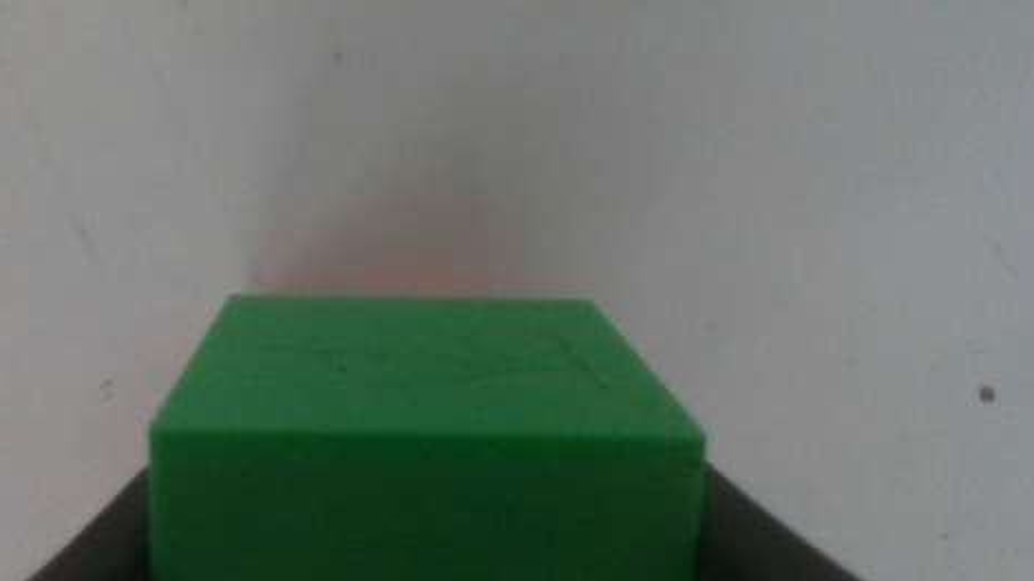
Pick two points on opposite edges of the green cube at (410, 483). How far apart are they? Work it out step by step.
Physical span ≈ 5.5 cm
Edges: (151, 483), (701, 483)
Span in pixels = 701 − 151 = 550 px
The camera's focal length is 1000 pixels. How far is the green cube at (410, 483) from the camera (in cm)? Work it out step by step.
Depth = focal length × physical span ÷ span in pixels = 1000 × 5.5 ÷ 550 = 10.0 cm
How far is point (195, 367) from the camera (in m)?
0.124
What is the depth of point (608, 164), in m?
0.189
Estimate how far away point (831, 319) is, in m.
0.195
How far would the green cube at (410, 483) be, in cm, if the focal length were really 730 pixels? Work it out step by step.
Depth = focal length × physical span ÷ span in pixels = 730 × 5.5 ÷ 550 = 7.3 cm
